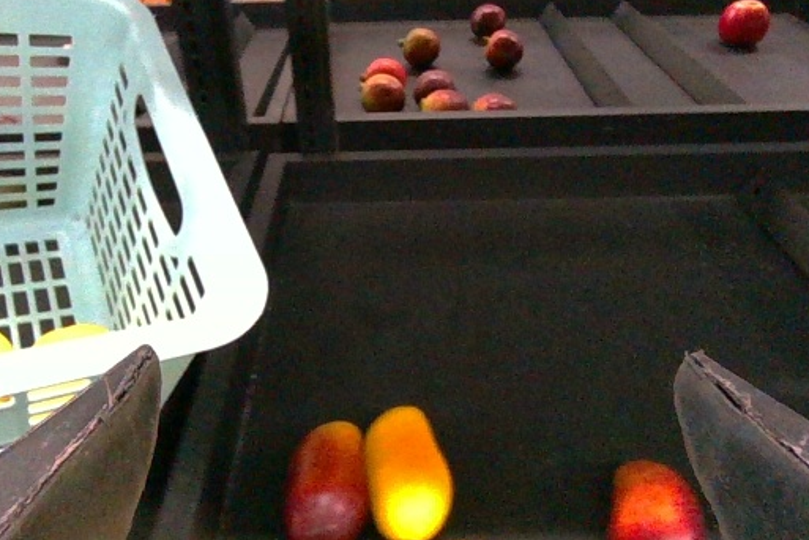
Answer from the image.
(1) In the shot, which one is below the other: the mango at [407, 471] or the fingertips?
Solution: the mango at [407, 471]
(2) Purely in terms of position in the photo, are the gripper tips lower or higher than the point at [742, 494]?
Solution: higher
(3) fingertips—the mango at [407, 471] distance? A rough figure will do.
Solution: 0.43 metres
